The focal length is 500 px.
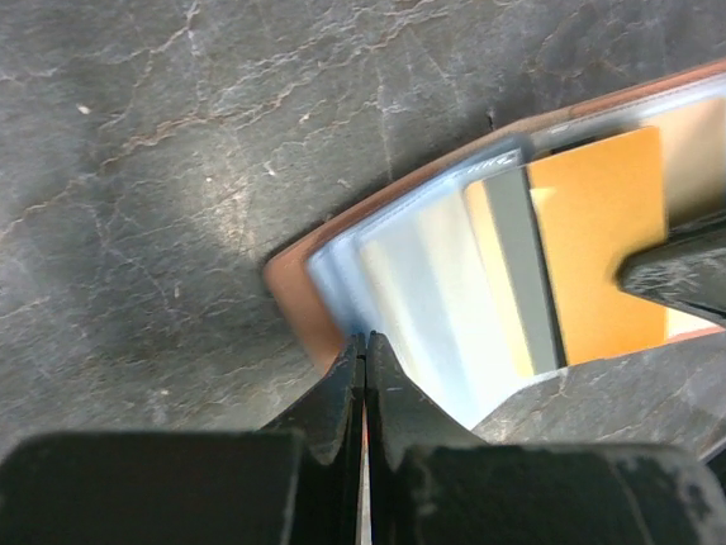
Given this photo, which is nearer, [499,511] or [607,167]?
[499,511]

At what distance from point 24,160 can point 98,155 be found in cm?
1.4

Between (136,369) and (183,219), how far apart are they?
1.56 inches

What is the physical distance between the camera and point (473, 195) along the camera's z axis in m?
0.147

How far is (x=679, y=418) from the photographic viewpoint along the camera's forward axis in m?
0.299

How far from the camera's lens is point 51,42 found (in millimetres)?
100

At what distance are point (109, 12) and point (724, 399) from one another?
398 mm

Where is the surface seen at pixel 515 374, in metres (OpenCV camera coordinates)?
(0.056, 0.038, 0.181)

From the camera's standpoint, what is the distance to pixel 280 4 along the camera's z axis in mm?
119

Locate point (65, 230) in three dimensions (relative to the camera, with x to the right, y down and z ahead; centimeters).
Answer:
(-6.5, -0.9, 10.9)

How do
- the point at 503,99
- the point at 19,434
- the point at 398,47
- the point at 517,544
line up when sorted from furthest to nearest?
the point at 503,99 > the point at 398,47 > the point at 19,434 > the point at 517,544

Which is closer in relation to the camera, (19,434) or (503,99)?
(19,434)

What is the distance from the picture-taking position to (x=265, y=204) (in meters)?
0.130

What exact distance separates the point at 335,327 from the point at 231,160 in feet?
0.184

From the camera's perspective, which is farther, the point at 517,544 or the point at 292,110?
the point at 292,110

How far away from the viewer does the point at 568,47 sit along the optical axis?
0.170 meters

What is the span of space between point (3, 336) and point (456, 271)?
119 mm

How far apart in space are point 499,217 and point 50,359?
0.409 ft

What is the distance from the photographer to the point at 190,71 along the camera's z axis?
11.4 cm

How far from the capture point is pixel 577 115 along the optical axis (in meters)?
0.144

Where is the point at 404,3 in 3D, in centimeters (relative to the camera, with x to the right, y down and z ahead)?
(1.1, -7.3, 13.5)

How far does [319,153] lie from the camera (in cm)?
13.4

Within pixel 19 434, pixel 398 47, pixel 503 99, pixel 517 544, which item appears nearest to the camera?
pixel 517 544
